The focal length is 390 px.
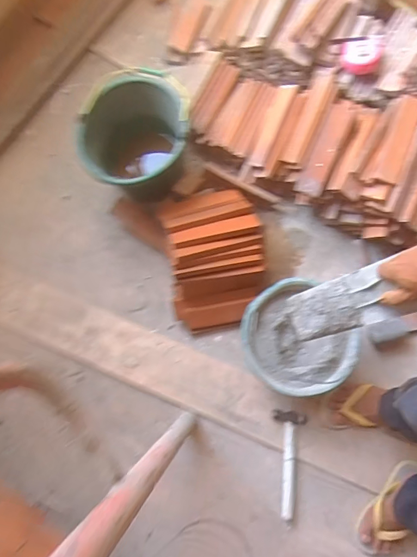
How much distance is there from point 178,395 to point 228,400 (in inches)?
5.34

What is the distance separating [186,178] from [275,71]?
0.394 m

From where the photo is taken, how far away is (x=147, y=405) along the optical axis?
1.051 m

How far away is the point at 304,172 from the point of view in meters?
1.028

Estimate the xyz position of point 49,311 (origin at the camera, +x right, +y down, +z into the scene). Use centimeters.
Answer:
(-44.8, 9.3, 110.4)

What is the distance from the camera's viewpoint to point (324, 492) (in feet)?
3.247

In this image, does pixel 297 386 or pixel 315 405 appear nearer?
pixel 297 386

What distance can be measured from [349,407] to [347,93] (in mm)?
818

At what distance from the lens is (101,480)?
1020 mm

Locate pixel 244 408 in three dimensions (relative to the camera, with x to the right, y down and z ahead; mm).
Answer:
(97, 349, 1045)

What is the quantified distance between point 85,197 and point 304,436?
3.029 ft

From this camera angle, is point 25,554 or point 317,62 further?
point 317,62

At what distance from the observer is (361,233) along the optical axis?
3.496ft

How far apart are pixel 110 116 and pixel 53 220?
34.8 centimetres

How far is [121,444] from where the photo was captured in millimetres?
1042

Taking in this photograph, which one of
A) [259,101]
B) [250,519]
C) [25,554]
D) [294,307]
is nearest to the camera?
[294,307]

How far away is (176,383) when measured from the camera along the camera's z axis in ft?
3.463

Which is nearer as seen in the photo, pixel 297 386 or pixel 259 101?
pixel 297 386

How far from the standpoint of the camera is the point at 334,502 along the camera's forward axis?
3.231 ft

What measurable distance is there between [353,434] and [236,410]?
308 millimetres

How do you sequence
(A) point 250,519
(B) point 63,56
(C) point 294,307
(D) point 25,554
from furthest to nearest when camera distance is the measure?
(B) point 63,56
(A) point 250,519
(D) point 25,554
(C) point 294,307

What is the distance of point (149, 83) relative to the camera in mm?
1028

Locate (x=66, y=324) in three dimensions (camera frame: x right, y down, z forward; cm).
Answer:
(-39.9, 12.8, 110.3)
